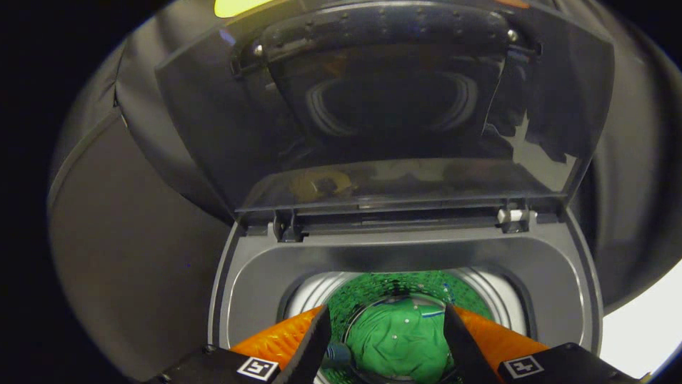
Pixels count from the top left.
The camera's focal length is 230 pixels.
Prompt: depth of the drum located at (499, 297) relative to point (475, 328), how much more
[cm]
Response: 9.2 centimetres.

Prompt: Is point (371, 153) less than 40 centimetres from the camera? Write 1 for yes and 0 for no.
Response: 1

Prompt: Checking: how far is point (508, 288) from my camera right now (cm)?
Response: 17.8 centimetres.

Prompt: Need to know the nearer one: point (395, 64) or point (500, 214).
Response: Point (395, 64).

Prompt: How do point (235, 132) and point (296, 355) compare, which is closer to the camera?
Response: Point (296, 355).

